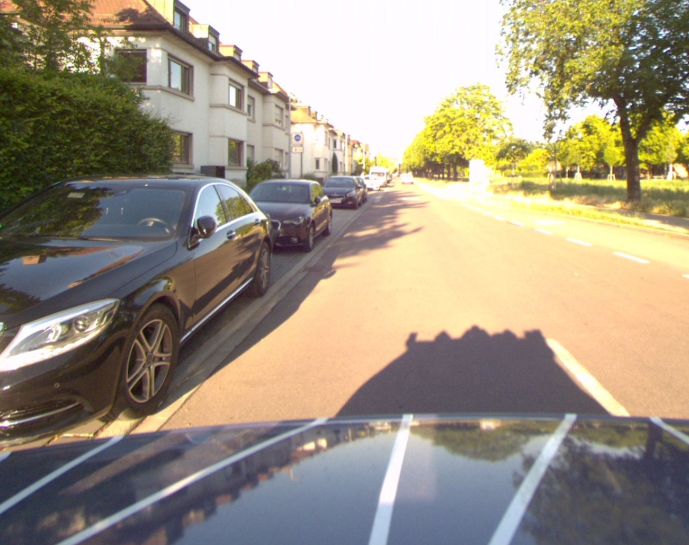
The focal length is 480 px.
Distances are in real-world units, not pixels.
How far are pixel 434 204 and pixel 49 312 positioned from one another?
22.3 m

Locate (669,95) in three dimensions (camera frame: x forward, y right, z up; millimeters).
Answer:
(13610, 10567, 5567)

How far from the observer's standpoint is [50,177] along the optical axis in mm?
8533

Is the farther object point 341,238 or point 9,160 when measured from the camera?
point 341,238

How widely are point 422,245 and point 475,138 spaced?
46.7m

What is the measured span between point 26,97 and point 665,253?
1148 centimetres

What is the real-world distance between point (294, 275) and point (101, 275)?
4910 millimetres

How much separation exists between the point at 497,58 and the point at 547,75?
2.43 meters

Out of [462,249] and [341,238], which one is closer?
[462,249]

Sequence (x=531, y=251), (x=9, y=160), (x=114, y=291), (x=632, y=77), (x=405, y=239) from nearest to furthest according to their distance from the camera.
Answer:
1. (x=114, y=291)
2. (x=9, y=160)
3. (x=531, y=251)
4. (x=405, y=239)
5. (x=632, y=77)

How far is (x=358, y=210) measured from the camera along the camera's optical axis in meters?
21.3

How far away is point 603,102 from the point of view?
636 inches

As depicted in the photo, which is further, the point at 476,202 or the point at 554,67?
the point at 476,202

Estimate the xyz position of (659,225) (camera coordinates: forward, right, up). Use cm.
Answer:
(1183, 839, 115)

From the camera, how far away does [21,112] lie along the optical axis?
791 cm

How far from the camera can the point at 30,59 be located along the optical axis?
41.0 feet

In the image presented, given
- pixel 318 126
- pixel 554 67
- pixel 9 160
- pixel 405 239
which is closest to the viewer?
pixel 9 160

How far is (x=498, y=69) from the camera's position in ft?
57.8

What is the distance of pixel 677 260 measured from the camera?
7.97 metres

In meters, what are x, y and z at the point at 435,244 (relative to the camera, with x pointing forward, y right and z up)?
(11.12, 2.17, 0.66)

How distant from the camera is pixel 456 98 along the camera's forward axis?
52337 mm

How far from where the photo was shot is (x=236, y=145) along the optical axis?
25798 mm

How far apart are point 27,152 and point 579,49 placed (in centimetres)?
1559
